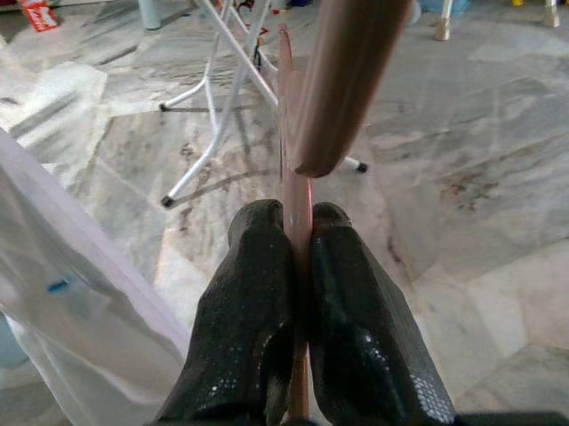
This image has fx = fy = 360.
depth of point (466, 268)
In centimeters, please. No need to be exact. 85
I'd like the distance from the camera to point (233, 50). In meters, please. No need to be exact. 0.80
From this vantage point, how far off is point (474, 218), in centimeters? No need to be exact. 93
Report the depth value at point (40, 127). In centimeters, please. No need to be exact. 126
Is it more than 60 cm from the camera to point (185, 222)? yep
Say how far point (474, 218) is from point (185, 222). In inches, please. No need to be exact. 30
